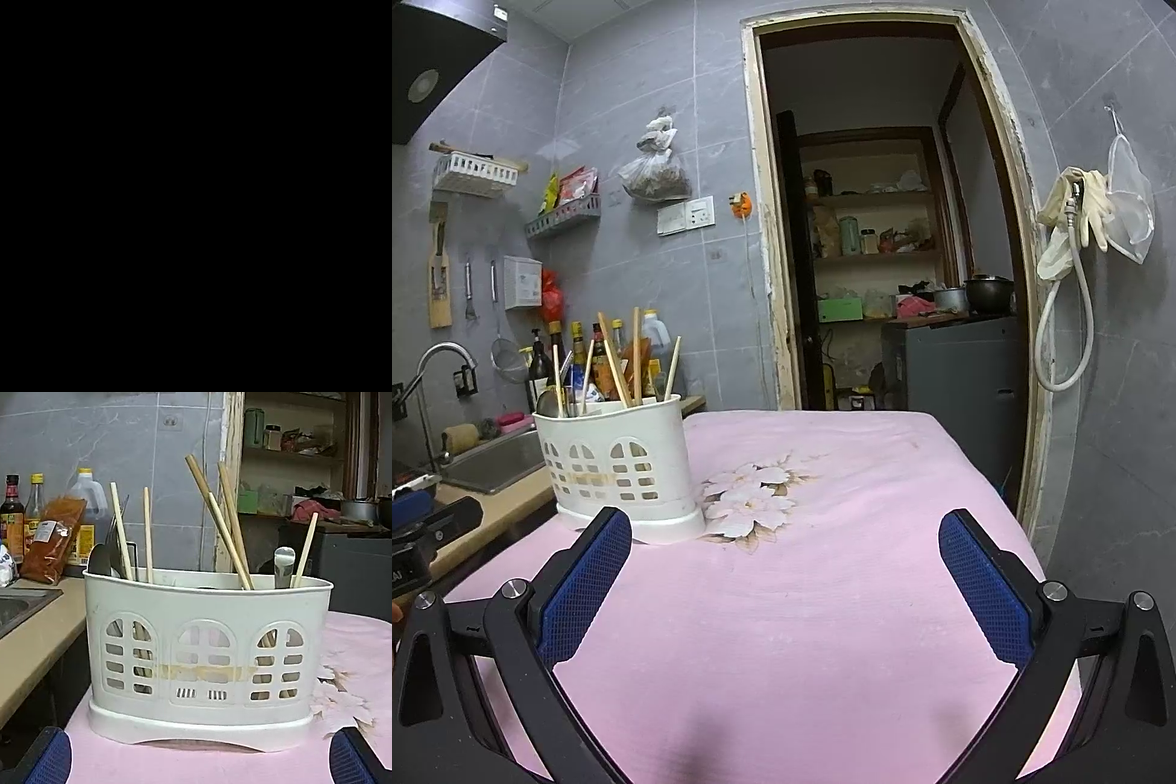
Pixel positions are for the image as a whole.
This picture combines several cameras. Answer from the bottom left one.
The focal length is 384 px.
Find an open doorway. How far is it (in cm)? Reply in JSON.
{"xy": [344, 459], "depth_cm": 196.3}
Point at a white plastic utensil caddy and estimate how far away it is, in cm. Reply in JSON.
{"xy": [207, 659], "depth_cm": 26.3}
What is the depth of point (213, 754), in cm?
27.9
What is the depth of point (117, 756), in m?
0.269
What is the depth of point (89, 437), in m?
0.826
